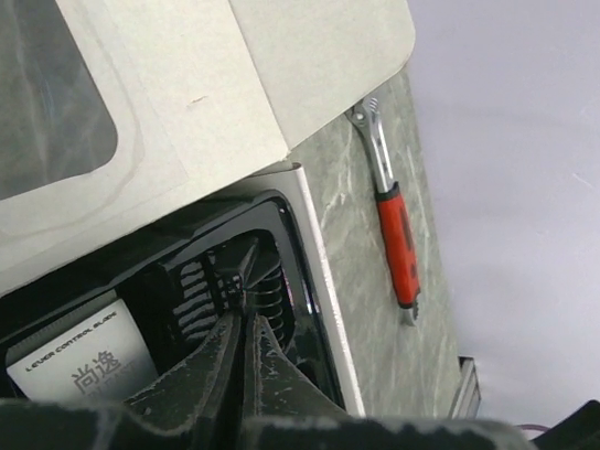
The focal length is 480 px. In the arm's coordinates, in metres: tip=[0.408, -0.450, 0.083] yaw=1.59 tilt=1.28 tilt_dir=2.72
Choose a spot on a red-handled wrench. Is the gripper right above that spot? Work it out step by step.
Red-handled wrench: pixel (408, 275)
Spot straight below the gripper: (246, 323)
Offset right in the image ~ 0.284 m
Offset up in the image ~ 0.055 m
Image right, in the arm's axes = (cos(yaw), sin(yaw)) = (cos(1.59), sin(1.59)) = (-0.019, 1.000)
Image up, in the arm's axes = (-sin(yaw), cos(yaw)) = (-1.000, -0.019)
Move = offset right * image right + offset up * image up = 0.284 * (-0.019, 1.000) + 0.055 * (-1.000, -0.019) = (-0.060, 0.283) m
Target = tip + move = (0.408, -0.450) + (-0.060, 0.283) = (0.348, -0.167) m
Distance to move = sqrt((-0.060)**2 + 0.283**2) = 0.289 m
Lined up (within 0.02 m)? 0.289 >= 0.02, so no
